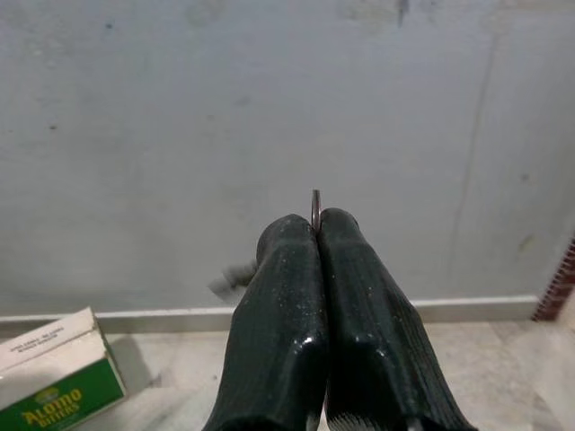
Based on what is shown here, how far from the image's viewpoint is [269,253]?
7.3 cm

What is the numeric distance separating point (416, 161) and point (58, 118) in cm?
79.7

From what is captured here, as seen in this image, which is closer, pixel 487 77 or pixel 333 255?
pixel 333 255

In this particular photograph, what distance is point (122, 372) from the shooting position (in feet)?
3.30

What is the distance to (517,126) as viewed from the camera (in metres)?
0.78

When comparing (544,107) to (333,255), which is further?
(544,107)

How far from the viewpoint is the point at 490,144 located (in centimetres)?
80.0

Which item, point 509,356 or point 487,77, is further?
point 509,356

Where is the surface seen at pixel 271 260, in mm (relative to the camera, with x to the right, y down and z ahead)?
(-2, 10, 70)

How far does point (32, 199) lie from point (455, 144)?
38.88 inches

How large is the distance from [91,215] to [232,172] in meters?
0.37

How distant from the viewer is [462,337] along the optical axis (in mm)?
1008

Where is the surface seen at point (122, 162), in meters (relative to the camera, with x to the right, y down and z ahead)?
(-0.366, -0.102, 0.825)

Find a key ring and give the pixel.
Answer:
(314,205)

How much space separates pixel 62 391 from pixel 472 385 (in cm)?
98.2

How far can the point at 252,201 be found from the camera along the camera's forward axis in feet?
2.83

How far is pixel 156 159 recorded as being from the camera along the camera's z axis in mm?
821

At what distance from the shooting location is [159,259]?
3.127ft
